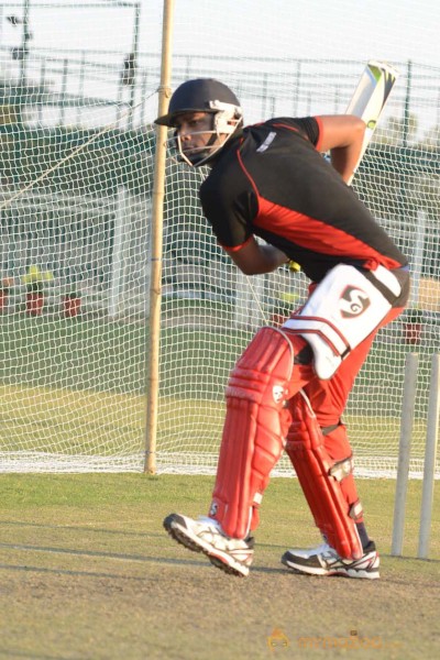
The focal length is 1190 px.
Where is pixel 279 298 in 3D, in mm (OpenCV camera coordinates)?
(690, -361, 13664)

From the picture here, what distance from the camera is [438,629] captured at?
3816mm

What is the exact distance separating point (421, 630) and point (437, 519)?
3.49 m

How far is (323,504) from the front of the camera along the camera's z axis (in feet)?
15.5

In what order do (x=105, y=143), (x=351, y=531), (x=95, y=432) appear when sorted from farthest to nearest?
(x=105, y=143) > (x=95, y=432) > (x=351, y=531)

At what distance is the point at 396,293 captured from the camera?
459 centimetres

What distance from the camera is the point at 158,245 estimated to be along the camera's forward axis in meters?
8.63

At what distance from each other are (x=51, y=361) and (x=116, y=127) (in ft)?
20.5

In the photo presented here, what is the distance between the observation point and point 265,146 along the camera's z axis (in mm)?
4418

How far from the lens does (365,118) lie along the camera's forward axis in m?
5.86

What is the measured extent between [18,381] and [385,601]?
10005 mm

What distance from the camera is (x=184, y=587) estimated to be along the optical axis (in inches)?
170

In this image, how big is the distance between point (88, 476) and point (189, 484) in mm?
730

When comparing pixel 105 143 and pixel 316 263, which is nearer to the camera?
pixel 316 263

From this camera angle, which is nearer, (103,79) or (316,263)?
(316,263)

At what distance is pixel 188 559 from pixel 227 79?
7.69 m

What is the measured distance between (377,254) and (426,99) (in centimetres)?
950

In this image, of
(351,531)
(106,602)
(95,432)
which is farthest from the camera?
(95,432)

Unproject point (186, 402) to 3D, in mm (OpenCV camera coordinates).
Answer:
(-362, 778, 12820)

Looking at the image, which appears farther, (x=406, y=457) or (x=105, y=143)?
(x=105, y=143)

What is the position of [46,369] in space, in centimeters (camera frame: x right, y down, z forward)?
(-221, 50, 1516)

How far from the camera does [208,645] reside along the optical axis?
3.42 meters

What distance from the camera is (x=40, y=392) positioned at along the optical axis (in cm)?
1305
